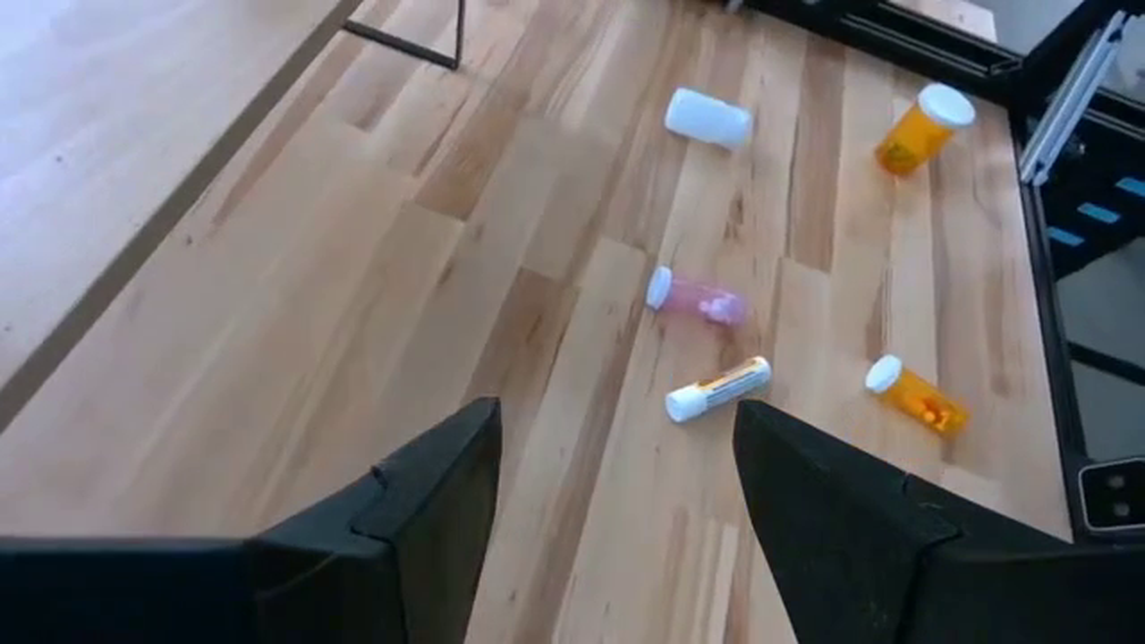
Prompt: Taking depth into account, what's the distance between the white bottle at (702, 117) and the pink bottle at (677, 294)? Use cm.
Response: approximately 16.4 centimetres

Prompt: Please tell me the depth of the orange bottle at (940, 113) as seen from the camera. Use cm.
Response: approximately 45.7 centimetres

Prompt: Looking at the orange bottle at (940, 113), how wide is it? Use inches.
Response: approximately 1.6 inches

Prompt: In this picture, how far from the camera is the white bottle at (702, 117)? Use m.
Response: approximately 0.461 metres

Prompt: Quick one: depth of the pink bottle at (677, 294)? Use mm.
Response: approximately 393 millimetres

